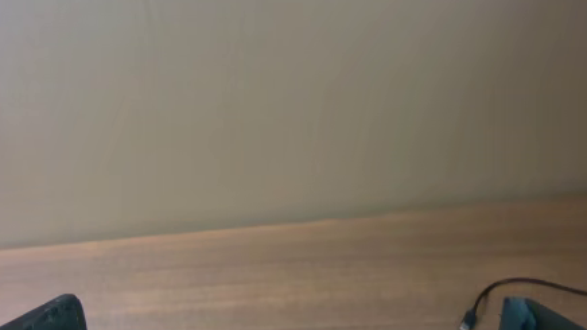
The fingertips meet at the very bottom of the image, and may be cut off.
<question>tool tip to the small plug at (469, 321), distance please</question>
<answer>The small plug at (469, 321) is 39.7 cm away.</answer>
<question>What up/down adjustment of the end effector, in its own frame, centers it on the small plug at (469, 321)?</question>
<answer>Shift 25.5 cm down.</answer>
